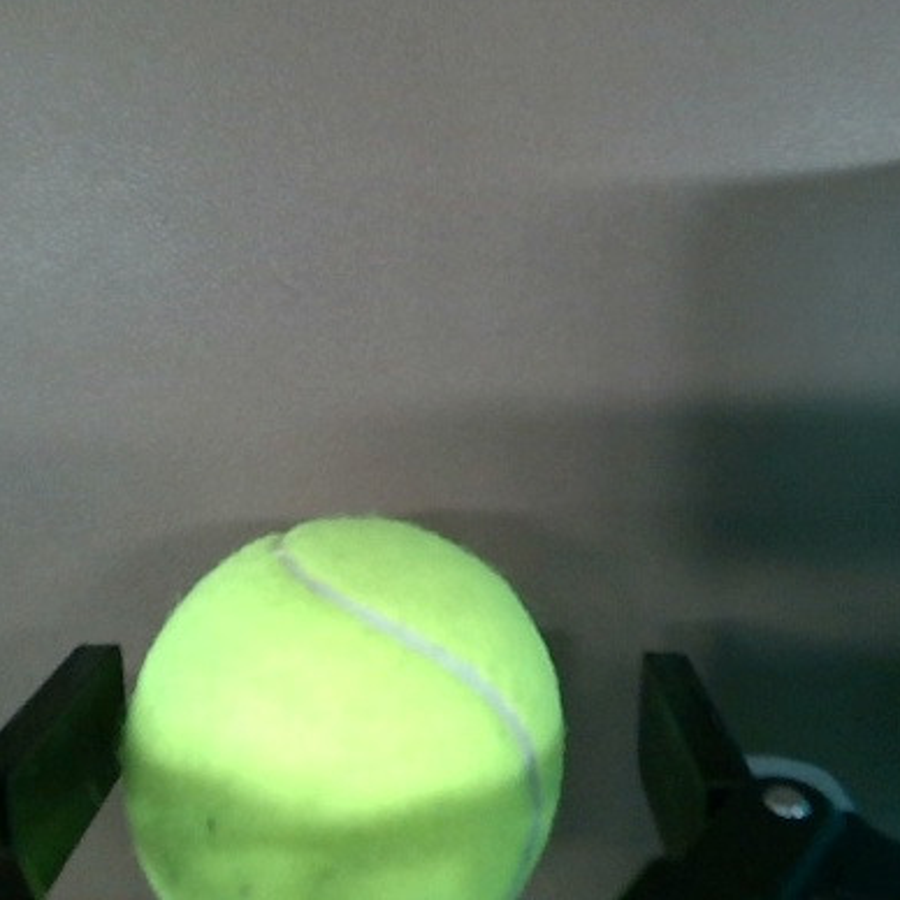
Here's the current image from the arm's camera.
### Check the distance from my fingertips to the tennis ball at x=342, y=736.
about 48mm

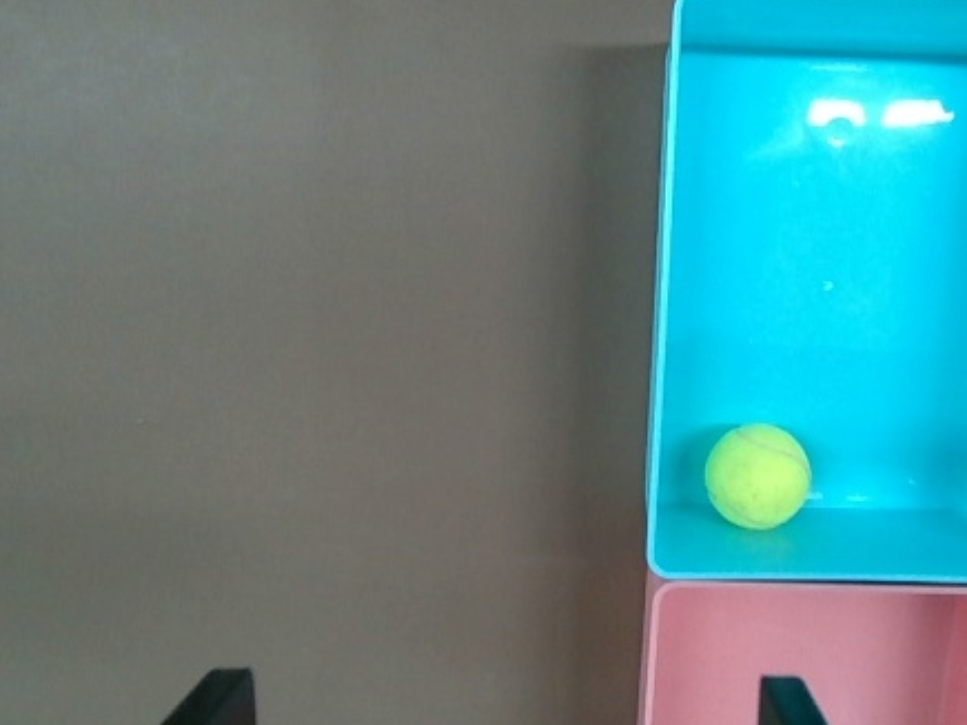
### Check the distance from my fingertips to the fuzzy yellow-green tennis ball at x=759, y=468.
about 391mm

